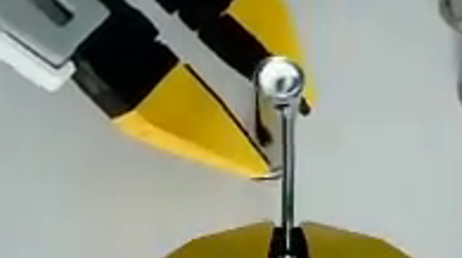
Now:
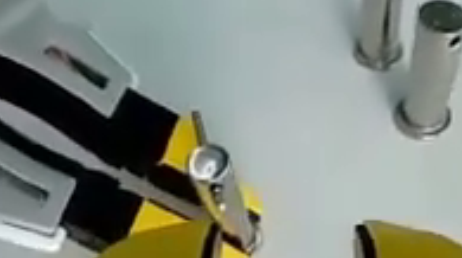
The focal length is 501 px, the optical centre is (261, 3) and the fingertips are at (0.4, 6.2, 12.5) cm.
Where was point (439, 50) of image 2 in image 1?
out of view
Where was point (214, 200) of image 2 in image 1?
[276, 116]
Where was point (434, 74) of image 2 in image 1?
out of view
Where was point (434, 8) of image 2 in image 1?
out of view
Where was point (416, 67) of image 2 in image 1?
out of view
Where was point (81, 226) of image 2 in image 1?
[96, 69]
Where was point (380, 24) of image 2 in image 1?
out of view
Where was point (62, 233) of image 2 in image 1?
[70, 69]
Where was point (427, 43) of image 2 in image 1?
out of view
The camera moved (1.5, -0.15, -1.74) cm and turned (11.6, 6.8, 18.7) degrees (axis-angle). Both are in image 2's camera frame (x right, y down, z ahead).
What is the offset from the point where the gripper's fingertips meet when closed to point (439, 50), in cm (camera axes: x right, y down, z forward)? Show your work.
Match in image 1: out of view, so can't triangulate
Estimated depth: about 17.8 cm
Right of the camera: about 6.7 cm
Down from the camera: about 1.8 cm
Offset = (right, down, depth) - fingertips = (6.7, 1.8, 17.8) - (0.4, 6.2, 12.5) = (6.3, -4.4, 5.3) cm
Would closing now pinch that exact spot? no
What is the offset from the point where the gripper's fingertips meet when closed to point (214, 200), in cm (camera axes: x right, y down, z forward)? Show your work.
Match in image 1: (276, 116)
Lens distortion: noticeable, but triangulation still works here
Corrected for the turn = (276, 116) rotated by (-11.6, -6.8, -18.7) degrees = (271, 225)
Parallax in x = 271 - 214 = 57 px
Pixels from centre = 271 - 261 = 10 px
Depth = (focal length * move right - pixels from centre * move ahead) / parallax = (501 * 1.5 - 10 * (-1.74)) / 57 = (751.5 - (-17.4)) / 57 = 768.9 / 57 = 13.5 cm
Right of the camera: about -1.3 cm
Down from the camera: about 5.6 cm
Offset = (right, down, depth) - fingertips = (-1.3, 5.6, 13.5) - (0.4, 6.2, 12.5) = (-1.7, -0.6, 1.0) cm
Would closing now pinch that exact spot? maybe
